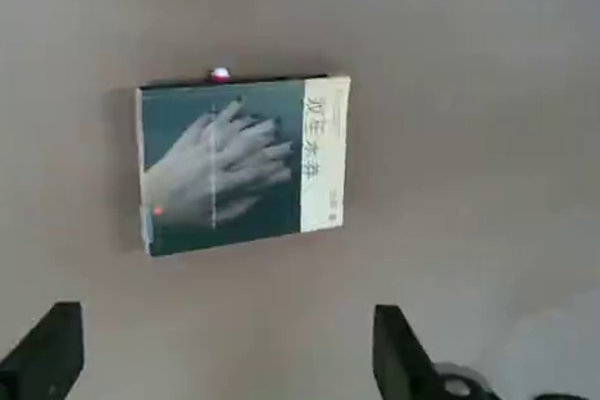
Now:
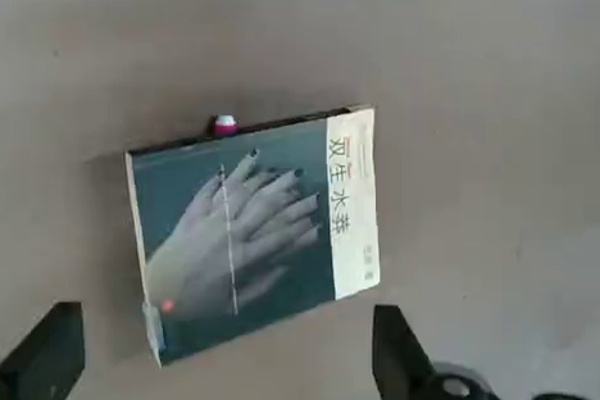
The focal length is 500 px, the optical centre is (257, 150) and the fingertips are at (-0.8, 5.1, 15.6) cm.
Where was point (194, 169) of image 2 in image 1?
[189, 107]
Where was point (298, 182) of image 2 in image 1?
[275, 129]
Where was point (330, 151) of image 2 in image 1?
[306, 108]
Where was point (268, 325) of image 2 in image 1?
[241, 242]
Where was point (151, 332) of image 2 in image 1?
[145, 230]
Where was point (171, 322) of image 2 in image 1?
[158, 225]
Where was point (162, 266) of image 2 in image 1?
[155, 179]
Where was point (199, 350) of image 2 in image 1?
[181, 252]
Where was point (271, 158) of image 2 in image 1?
[254, 106]
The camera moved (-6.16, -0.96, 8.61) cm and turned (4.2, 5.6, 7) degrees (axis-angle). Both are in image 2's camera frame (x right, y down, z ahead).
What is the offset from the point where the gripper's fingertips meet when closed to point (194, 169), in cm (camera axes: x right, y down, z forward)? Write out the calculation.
Match in image 1: (189, 107)
Lens distortion: small
With the camera's turn undone = (189, 107) rotated by (-4.2, -5.6, -7) degrees = (136, 155)
Disparity in x = 136 − 194 = -58 px
Pixels from centre = 136 − 257 = -121 px
Depth = (focal length × move right − pixels from centre × move ahead) ÷ disparity = (500 × (-6.16) − (-121) × 8.61) ÷ (-58) = (-3080 − (-1041.81)) ÷ (-58) = -2038.19 ÷ (-58) = 35.1 cm
Right of the camera = (x − centre x) × depth ÷ focal length = (194 − 257) × 35.1 ÷ 500 = -4.4 cm
Down from the camera = (y − centre y) × depth ÷ focal length = (169 − 150) × 35.1 ÷ 500 = 1.3 cm
Offset = (right, down, depth) − fingertips = (-4.4, 1.3, 35.1) − (-0.8, 5.1, 15.6) = (-3.6, -3.8, 19.5) cm
Would closing now pinch that exact spot? no
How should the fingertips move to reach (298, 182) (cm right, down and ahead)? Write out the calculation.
Match in image 1: (275, 129)
Lens distortion: small
With the camera's turn undone = (275, 129) rotated by (-4.2, -5.6, -7) degrees = (226, 167)
Disparity in x = 226 − 298 = -72 px
Pixels from centre = 226 − 257 = -31 px
Depth = (focal length × move right − pixels from centre × move ahead) ÷ disparity = (500 × (-6.16) − (-31) × 8.61) ÷ (-72) = (-3080 − (-266.91)) ÷ (-72) = -2813.09 ÷ (-72) = 39.1 cm
Right of the camera = (x − centre x) × depth ÷ focal length = (298 − 257) × 39.1 ÷ 500 = 3.2 cm
Down from the camera = (y − centre y) × depth ÷ focal length = (182 − 150) × 39.1 ÷ 500 = 2.5 cm
Offset = (right, down, depth) − fingertips = (3.2, 2.5, 39.1) − (-0.8, 5.1, 15.6) = (4.0, -2.6, 23.5) cm
Would closing now pinch that exact spot? no
